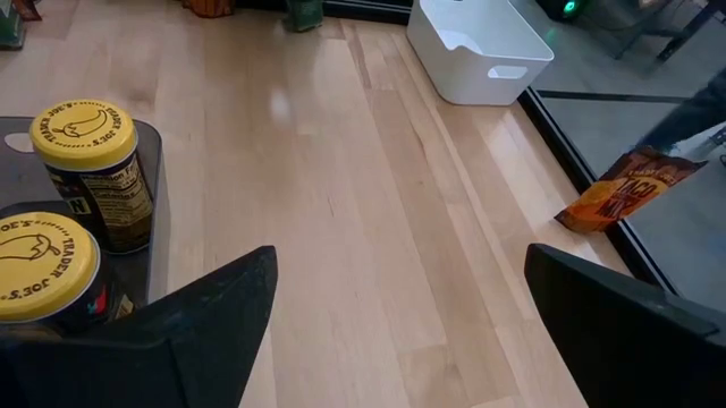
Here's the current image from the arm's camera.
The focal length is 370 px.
<question>Should the gripper go up or down in the onboard camera view so it's aimed squarely at the yellow-lidded spice jar seen at (84,137)?</question>
<answer>up</answer>
<question>Tell me which way, left or right, the TCP should go for the packet seen at (647,171).</question>
<answer>right</answer>
<question>Which way, and how far, should the hand shift sideways to be centered on the yellow lid seen at (49,248)?</question>
<answer>left: 0.150 meters</answer>
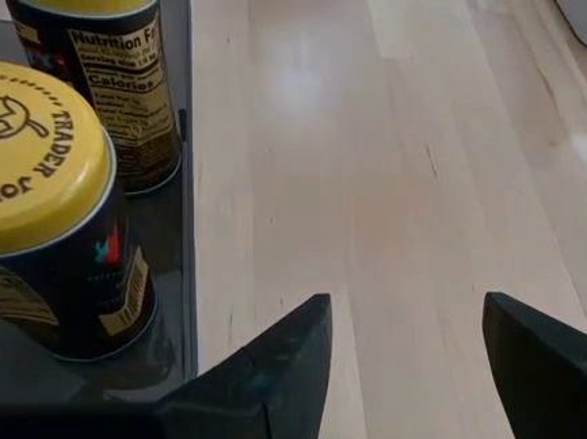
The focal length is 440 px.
<question>Should the gripper go up or down in the onboard camera view so it's aimed squarely at the yellow-lidded brown jar seen at (33,243)?</question>
<answer>up</answer>
<question>Tell me which way, left or right, the TCP should go for the yellow-lidded brown jar seen at (33,243).</question>
<answer>left</answer>
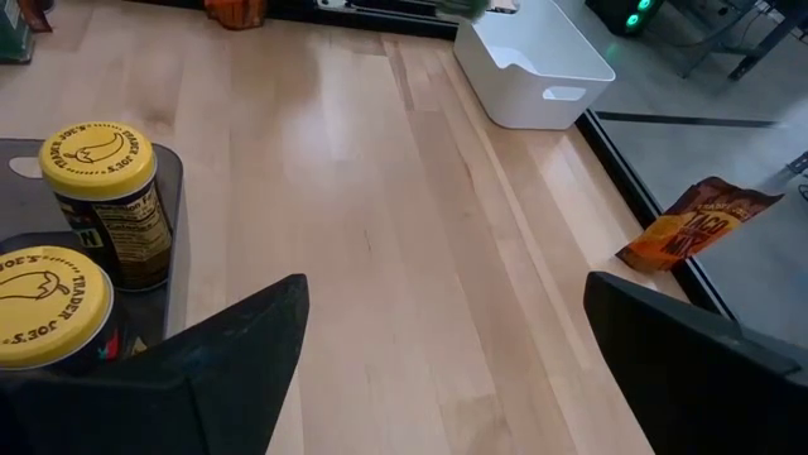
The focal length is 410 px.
<question>Should the gripper go up or down in the onboard camera view so it's aimed squarely at the yellow-lidded spice jar seen at (96,156)?</question>
<answer>up</answer>
<question>Tell me which way, left or right, the TCP should go for the yellow-lidded spice jar seen at (96,156).</question>
<answer>left</answer>
